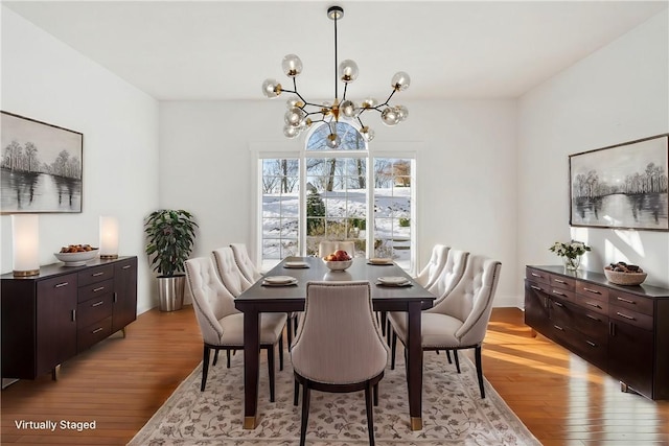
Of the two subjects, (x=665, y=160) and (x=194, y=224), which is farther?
(x=194, y=224)

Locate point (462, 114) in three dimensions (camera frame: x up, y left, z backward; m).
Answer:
(1.55, -1.83, -5.29)

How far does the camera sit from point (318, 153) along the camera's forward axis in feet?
17.9

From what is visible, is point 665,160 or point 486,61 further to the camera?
point 486,61

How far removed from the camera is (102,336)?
11.4 ft

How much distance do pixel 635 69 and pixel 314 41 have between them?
2.85 meters

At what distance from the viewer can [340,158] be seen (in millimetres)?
5477

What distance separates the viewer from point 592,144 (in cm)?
378

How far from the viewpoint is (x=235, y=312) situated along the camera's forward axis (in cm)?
306

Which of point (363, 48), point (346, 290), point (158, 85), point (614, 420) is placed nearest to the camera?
point (346, 290)

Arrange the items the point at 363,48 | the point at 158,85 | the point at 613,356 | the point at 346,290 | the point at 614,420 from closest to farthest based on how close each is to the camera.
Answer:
the point at 346,290
the point at 614,420
the point at 613,356
the point at 363,48
the point at 158,85

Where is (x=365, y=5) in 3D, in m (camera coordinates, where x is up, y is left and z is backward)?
(1.70, -0.24, -2.90)

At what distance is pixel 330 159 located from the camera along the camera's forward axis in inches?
216

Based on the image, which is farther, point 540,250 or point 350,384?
point 540,250

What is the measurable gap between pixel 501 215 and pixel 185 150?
4.67 metres

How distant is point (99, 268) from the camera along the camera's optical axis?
3434 millimetres

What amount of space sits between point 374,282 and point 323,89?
3.11 m

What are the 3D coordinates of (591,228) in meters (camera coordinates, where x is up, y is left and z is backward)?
(-0.05, -2.62, -3.77)

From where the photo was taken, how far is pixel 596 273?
141 inches

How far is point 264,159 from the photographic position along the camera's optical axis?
5473mm

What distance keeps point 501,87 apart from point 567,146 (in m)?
1.16

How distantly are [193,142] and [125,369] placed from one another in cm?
332

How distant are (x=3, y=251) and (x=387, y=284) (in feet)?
9.79
